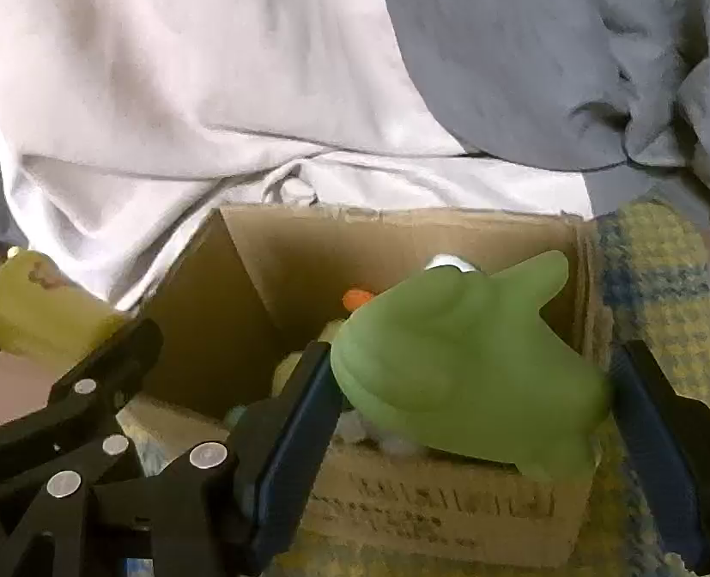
Operator: The yellow-and-blue checked cloth located at (673, 276) is how far from the camera?
(a) 15.4 inches
(b) 29.5 inches
(c) 56.3 inches
Robot: (a) 15.4 inches
Operator: How far is pixel (486, 563) from where the picture was taken?
(a) 33.3 inches
(b) 10.9 inches
(c) 19.1 inches
Robot: (b) 10.9 inches
Operator: Find the depth of pixel (282, 537).
(a) 6.4 inches
(b) 3.1 inches
(c) 4.5 inches
Robot: (b) 3.1 inches
Operator: Distance between pixel (233, 149) and the yellow-and-blue checked cloth located at (673, 276) please
(a) 151.3 inches
(b) 72.2 inches
(c) 16.4 inches
(d) 34.4 inches
Robot: (c) 16.4 inches
